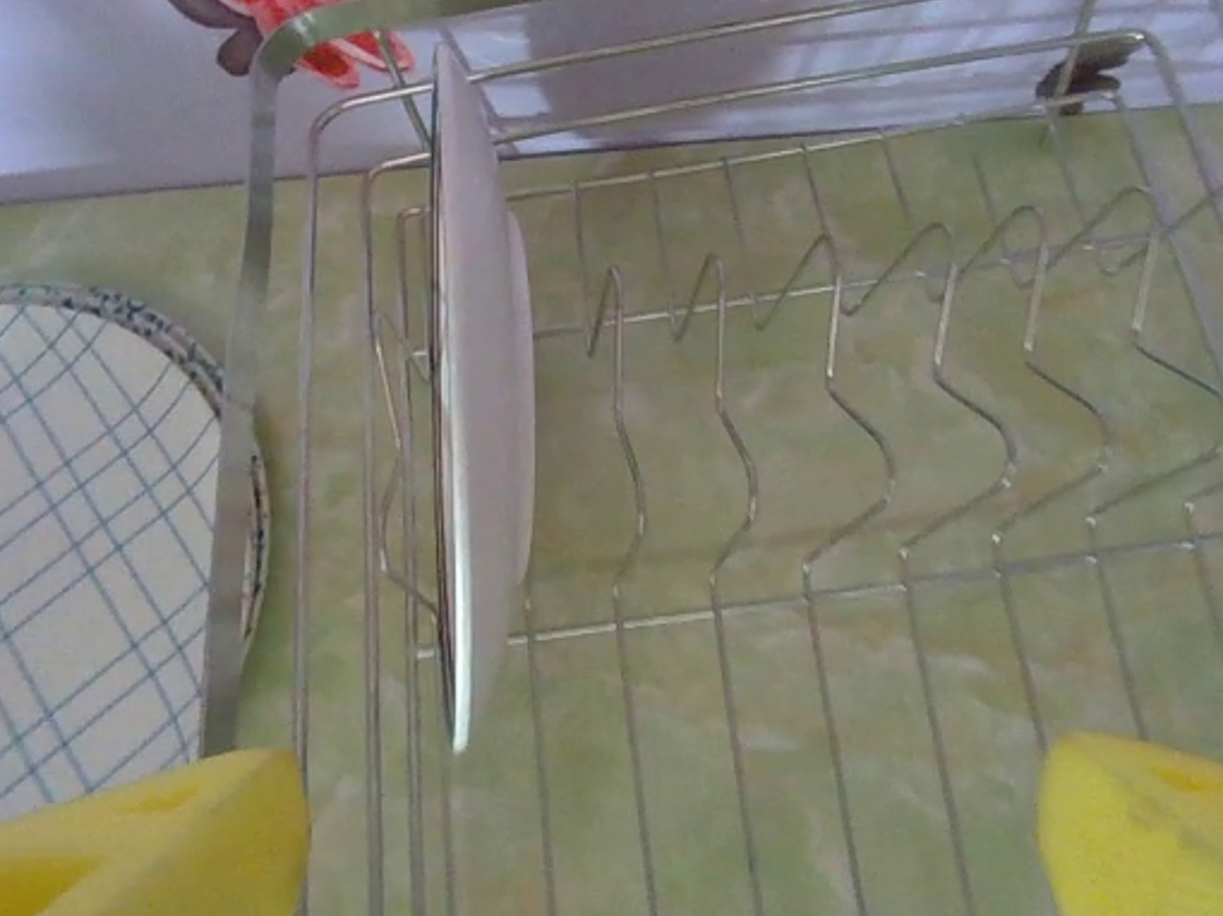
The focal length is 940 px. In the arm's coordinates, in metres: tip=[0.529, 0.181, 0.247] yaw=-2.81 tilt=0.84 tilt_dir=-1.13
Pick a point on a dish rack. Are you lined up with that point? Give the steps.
Dish rack: at (970, 437)
Where the gripper would land, going straight down: (760, 808)
Gap right in the picture ≈ 0.083 m
Gap up in the picture ≈ 0.121 m
Picture right, in the arm's axes = (cos(yaw), sin(yaw)) = (cos(-2.81), sin(-2.81)) = (-0.946, -0.326)
Picture up, in the arm's axes = (-sin(yaw), cos(yaw)) = (0.326, -0.946)
Move = gap right · picture right + gap up · picture up = 0.083 · (-0.946, -0.326) + 0.121 · (0.326, -0.946) = (-0.039, -0.142) m
Goal = tip + move = (0.529, 0.181) + (-0.039, -0.142) = (0.490, 0.039) m
Distance to move = √((-0.039)² + (-0.142)²) = 0.147 m
Lined up (within 0.02 m)? 0.147 ≥ 0.02, so no
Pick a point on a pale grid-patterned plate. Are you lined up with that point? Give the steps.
Pale grid-patterned plate: at (49, 413)
Where the gripper would land, going straight down: (760, 808)
Gap right in the picture ≈ -0.265 m
Gap up in the picture ≈ 0.147 m
Picture right, in the arm's axes = (cos(yaw), sin(yaw)) = (cos(-2.81), sin(-2.81)) = (-0.946, -0.326)
Picture up, in the arm's axes = (-sin(yaw), cos(yaw)) = (0.326, -0.946)
Move = gap right · picture right + gap up · picture up = -0.265 · (-0.946, -0.326) + 0.147 · (0.326, -0.946) = (0.299, -0.053) m
Goal = tip + move = (0.529, 0.181) + (0.299, -0.053) = (0.828, 0.128) m
Distance to move = √(0.299² + (-0.053)²) = 0.304 m
Lined up (within 0.02 m)? 0.304 ≥ 0.02, so no
